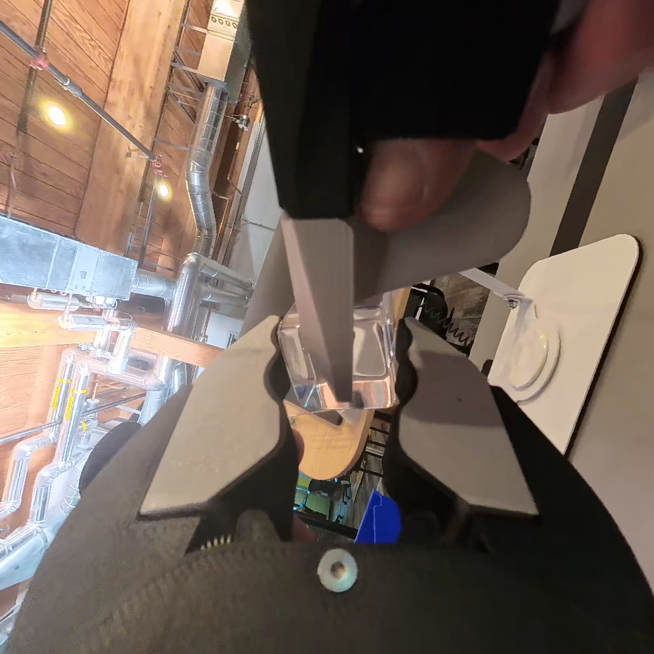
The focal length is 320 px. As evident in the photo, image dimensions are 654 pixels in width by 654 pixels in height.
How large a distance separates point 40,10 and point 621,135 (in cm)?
346.0

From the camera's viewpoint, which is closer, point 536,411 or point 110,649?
point 110,649

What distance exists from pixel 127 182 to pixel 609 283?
3460 millimetres

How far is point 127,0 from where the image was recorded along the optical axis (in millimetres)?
2887

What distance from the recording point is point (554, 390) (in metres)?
0.266

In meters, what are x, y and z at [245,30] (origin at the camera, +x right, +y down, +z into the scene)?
(-0.727, -2.662, 3.150)

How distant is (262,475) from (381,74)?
7.7cm

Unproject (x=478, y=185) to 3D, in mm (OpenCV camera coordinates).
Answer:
(36, -32, 76)

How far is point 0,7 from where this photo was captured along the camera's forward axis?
6.941ft

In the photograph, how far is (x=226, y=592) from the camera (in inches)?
1.75

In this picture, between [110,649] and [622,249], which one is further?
[622,249]

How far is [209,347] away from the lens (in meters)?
2.764

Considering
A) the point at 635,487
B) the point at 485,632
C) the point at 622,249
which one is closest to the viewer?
the point at 485,632

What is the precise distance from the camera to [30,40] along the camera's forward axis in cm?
230.5

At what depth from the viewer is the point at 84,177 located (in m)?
2.890

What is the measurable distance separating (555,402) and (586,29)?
26.7cm

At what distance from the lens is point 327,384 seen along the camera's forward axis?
11.3 centimetres

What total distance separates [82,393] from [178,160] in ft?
9.446

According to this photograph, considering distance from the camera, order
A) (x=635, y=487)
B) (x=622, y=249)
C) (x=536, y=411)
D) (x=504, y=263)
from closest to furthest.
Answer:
(x=635, y=487) → (x=622, y=249) → (x=536, y=411) → (x=504, y=263)

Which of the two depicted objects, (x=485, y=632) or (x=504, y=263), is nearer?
(x=485, y=632)

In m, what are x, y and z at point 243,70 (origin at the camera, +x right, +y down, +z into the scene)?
(-0.781, -2.412, 3.275)

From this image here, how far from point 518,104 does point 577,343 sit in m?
0.272

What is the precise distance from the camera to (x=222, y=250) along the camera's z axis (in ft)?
14.733
